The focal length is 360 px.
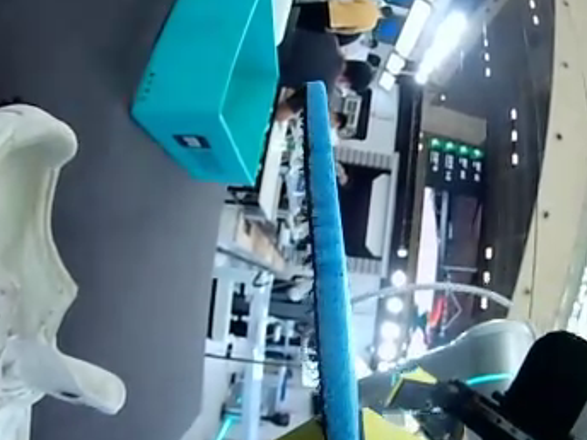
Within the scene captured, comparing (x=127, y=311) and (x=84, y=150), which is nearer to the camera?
(x=84, y=150)

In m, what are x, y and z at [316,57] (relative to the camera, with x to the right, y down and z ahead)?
(0.095, -0.886, 1.817)

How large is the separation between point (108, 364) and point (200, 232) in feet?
1.588

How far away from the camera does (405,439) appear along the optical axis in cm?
6.9

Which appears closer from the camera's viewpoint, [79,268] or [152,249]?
[79,268]

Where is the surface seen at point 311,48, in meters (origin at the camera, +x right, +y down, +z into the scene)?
(0.065, -0.931, 1.800)

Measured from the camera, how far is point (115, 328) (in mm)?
489

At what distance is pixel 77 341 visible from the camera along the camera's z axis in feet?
1.263

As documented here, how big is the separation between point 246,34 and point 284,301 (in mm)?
3086

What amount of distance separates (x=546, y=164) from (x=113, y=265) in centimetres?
633.1

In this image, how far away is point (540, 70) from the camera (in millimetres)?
5335

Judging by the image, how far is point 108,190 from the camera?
1.474 feet

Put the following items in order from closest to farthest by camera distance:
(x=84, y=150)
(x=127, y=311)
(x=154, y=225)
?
1. (x=84, y=150)
2. (x=127, y=311)
3. (x=154, y=225)

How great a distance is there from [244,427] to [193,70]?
2252 millimetres

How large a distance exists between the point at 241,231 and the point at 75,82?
2561mm

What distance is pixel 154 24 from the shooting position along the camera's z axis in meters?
0.460

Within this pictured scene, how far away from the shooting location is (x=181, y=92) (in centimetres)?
46.6

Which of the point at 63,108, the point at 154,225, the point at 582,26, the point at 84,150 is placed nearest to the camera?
the point at 63,108

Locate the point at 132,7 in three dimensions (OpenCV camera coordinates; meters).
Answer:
(-0.224, -0.288, 0.387)

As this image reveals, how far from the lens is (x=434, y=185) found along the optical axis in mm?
6718

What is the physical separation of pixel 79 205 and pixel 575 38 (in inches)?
305.72

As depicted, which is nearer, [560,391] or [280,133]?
[560,391]

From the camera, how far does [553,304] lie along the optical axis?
4.598 m
